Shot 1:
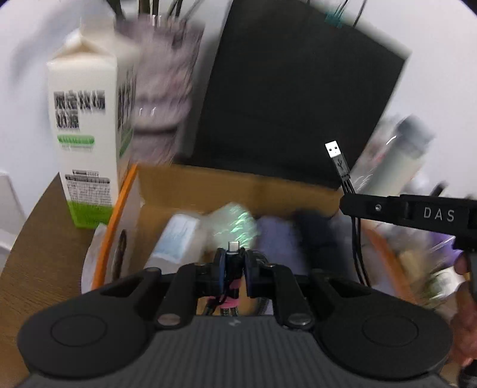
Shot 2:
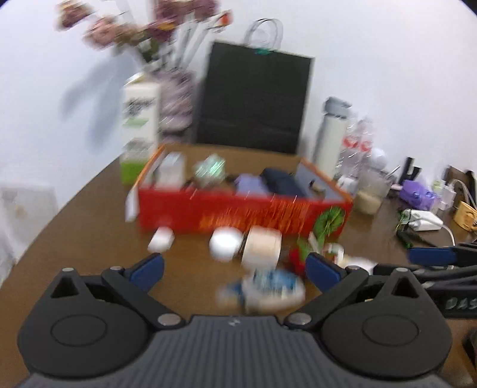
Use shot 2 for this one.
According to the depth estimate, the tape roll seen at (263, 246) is two hundred fifty-eight millimetres from the camera.
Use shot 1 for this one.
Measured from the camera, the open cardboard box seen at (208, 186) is two hundred seventy-nine millimetres away.
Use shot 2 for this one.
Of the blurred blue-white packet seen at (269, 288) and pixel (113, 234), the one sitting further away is pixel (113, 234).
